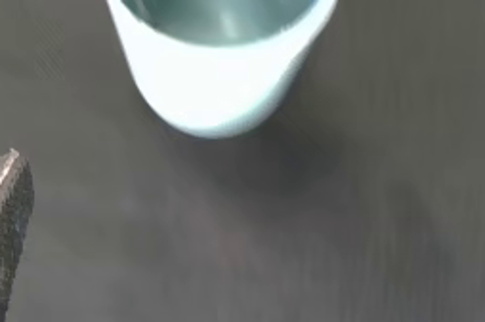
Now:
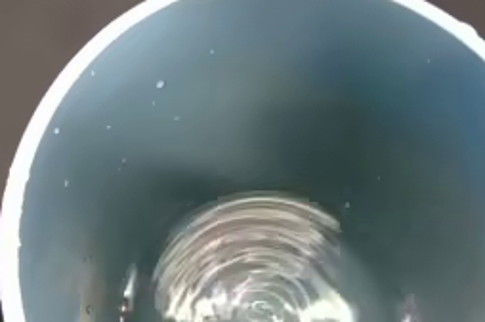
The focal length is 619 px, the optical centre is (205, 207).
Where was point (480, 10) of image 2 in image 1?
out of view
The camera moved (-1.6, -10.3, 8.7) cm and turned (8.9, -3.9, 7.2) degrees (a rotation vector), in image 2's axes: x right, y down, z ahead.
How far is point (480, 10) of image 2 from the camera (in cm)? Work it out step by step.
Same point in image 1: out of view, so can't triangulate
Estimated depth ≈ 22.8 cm
